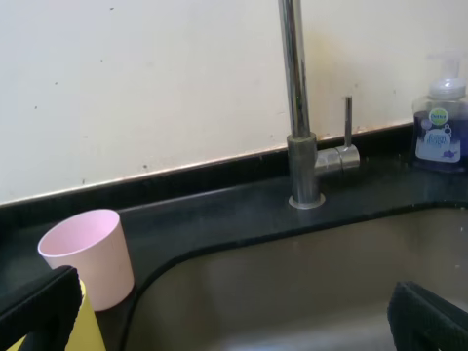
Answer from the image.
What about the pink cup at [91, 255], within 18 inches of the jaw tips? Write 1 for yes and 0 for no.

1

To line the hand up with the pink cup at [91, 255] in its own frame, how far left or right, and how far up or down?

Left: 5.3 inches and down: 4.9 inches.

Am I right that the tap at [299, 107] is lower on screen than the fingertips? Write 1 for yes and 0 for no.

0.

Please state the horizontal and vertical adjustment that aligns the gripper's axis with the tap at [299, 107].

Right: 2.8 inches and down: 1.1 inches.

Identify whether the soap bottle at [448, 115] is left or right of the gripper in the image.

Right.

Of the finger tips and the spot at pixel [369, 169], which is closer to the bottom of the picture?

The finger tips.

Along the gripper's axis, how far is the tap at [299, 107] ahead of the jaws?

About 11.8 inches.

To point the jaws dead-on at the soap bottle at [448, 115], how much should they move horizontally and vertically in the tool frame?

Right: 10.7 inches and down: 1.9 inches.

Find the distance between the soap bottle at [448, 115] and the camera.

About 16.3 inches.

